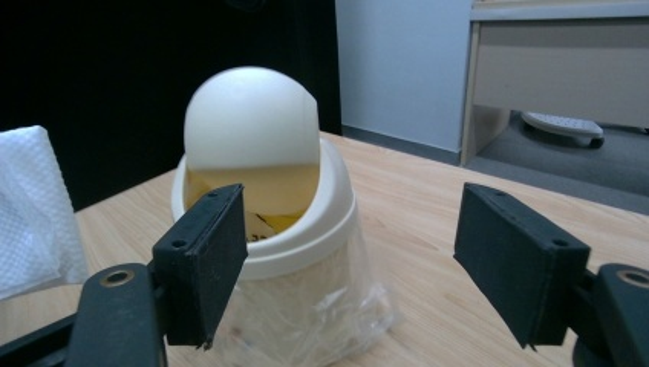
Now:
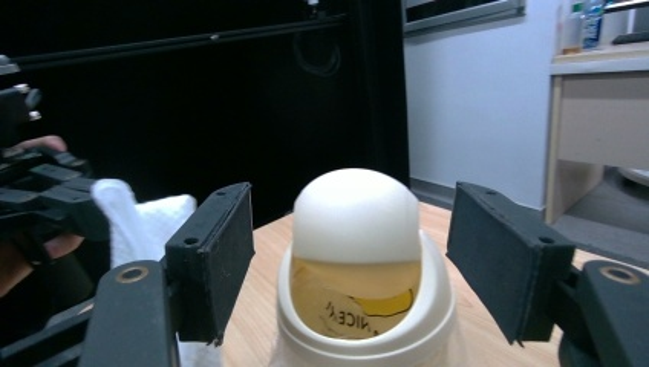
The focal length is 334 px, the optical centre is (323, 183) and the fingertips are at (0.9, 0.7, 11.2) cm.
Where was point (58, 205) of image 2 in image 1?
out of view
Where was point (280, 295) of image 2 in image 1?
[174, 209]
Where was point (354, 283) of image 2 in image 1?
[256, 195]
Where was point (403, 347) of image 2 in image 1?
[299, 247]
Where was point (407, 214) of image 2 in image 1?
[304, 115]
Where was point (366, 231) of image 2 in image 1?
[261, 132]
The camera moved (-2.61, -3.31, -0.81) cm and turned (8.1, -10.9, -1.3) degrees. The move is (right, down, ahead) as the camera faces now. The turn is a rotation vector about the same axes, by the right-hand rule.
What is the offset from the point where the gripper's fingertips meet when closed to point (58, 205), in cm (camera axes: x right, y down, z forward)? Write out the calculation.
Same point in image 1: out of view, so can't triangulate
Depth by eye ≈ 16.5 cm
Right of the camera = (x − centre x) × depth / focal length = (58 − 323) × 16.5 / 334 = -13.1 cm
Down from the camera = (y − centre y) × depth / focal length = (205 − 183) × 16.5 / 334 = 1.1 cm
From the fingertips = (right, down, depth) − fingertips = (-13.1, 1.1, 16.5) − (0.9, 0.7, 11.2) = (-14.0, 0.4, 5.3) cm
Is that point where the fingertips would close? no
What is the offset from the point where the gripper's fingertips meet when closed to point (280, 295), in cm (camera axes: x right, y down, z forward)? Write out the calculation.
Same point in image 1: (174, 209)
Lens distortion: small
With the camera's turn undone = (174, 209) rotated by (-8.1, 10.9, 1.3) degrees = (242, 252)
Disparity in y = 252 − 295 = -43 px
Pixels from centre = 252 − 183 = 69 px
Depth = (focal length × move down − pixels from centre × move ahead) / disparity = (334 × (-3.31) − 69 × (-0.81)) / (-43) = (-1105.54 − (-55.89)) / (-43) = -1049.65 / (-43) = 24.4 cm
Right of the camera = (x − centre x) × depth / focal length = (280 − 323) × 24.4 / 334 = -3.1 cm
Down from the camera = (y − centre y) × depth / focal length = (295 − 183) × 24.4 / 334 = 8.2 cm
From the fingertips = (right, down, depth) − fingertips = (-3.1, 8.2, 24.4) − (0.9, 0.7, 11.2) = (-4.0, 7.5, 13.2) cm
Is that point where the fingertips would close? no
